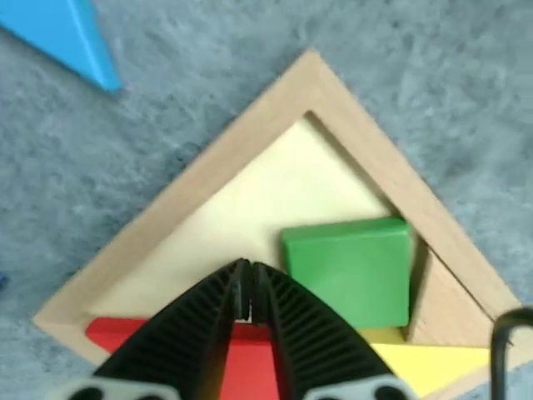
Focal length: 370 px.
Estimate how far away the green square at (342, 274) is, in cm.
10.6
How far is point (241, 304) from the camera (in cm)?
11.0
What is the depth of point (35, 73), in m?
0.097
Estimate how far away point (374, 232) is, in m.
0.104
